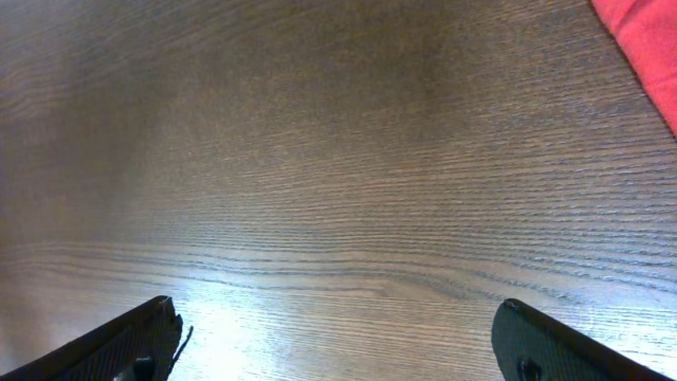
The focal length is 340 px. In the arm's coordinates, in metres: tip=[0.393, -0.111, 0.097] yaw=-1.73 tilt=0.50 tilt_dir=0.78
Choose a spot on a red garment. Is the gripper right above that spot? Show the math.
Red garment: at (640, 20)
Going straight down, the gripper lands at: (413, 227)
Error right in the picture ≈ 0.087 m
Error up in the picture ≈ 0.096 m
Picture right, in the arm's axes = (cos(yaw), sin(yaw)) = (cos(-1.73), sin(-1.73)) = (-0.159, -0.987)
Picture up, in the arm's axes = (-sin(yaw), cos(yaw)) = (0.987, -0.159)
Move = error right × picture right + error up × picture up = 0.087 × (-0.159, -0.987) + 0.096 × (0.987, -0.159) = (0.081, -0.101) m
Goal = tip + move = (0.393, -0.111) + (0.081, -0.101) = (0.474, -0.212) m
Distance to move = √(0.081² + (-0.101)²) = 0.129 m
Lined up (within 0.02 m)? 0.129 ≥ 0.02, so no
